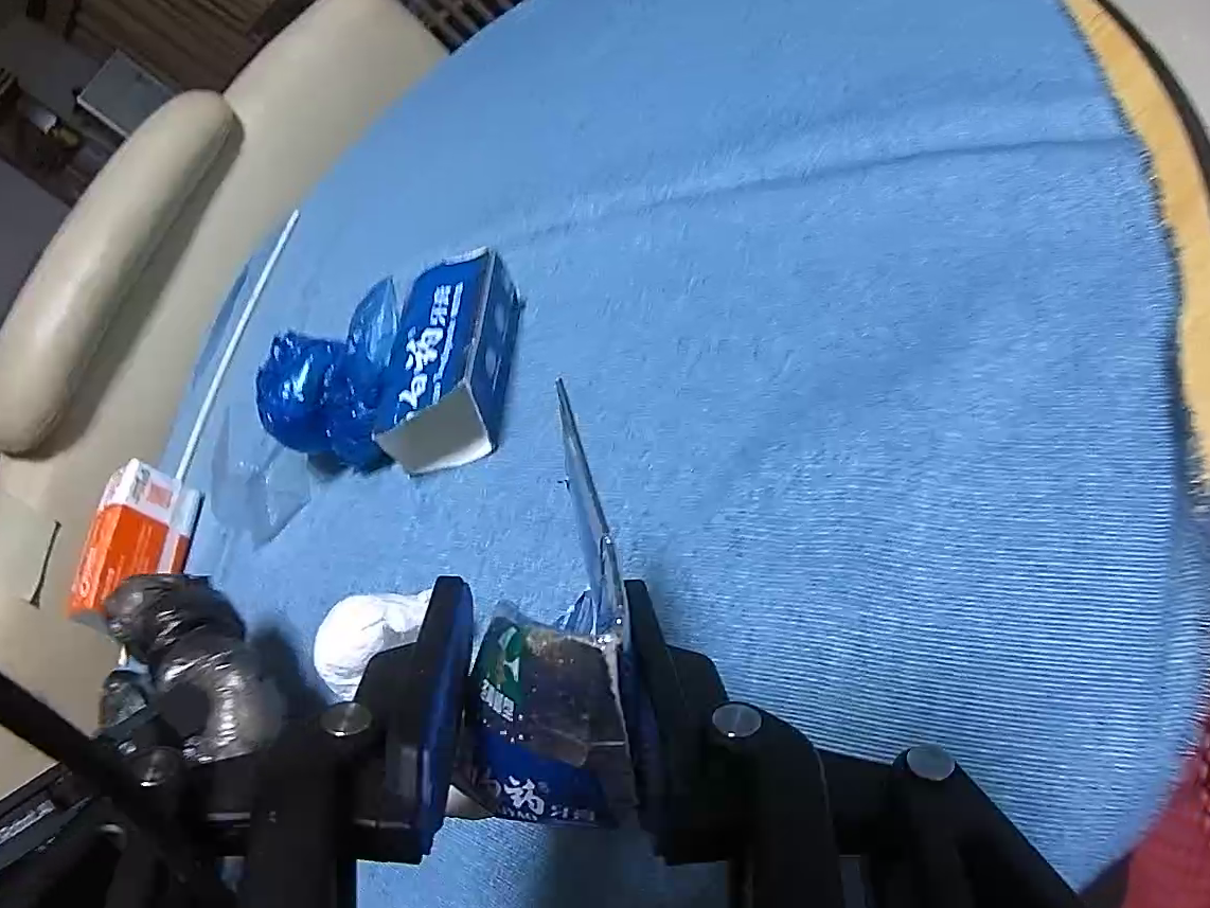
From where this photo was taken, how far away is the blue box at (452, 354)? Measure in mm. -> 254 mm
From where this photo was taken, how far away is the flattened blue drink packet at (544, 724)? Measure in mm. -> 93 mm
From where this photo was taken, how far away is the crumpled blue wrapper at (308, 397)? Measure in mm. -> 306 mm
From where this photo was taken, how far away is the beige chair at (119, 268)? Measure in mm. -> 622 mm
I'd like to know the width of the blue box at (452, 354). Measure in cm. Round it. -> 5 cm
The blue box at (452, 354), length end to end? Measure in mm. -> 95 mm
